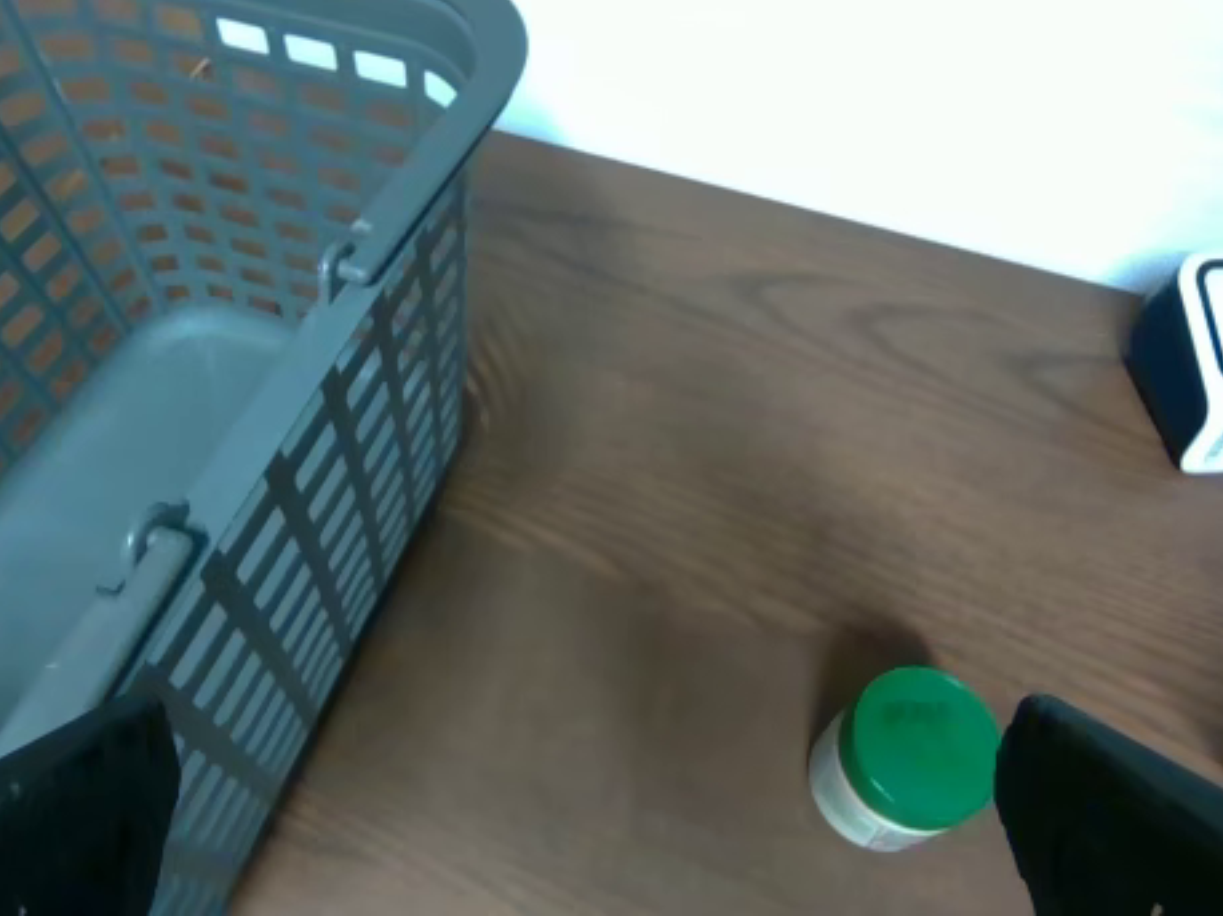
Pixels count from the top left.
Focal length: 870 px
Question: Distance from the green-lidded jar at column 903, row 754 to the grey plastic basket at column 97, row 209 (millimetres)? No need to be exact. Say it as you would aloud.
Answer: Four hundred ninety-nine millimetres

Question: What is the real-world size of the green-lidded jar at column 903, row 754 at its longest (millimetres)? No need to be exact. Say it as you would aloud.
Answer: Ninety-three millimetres

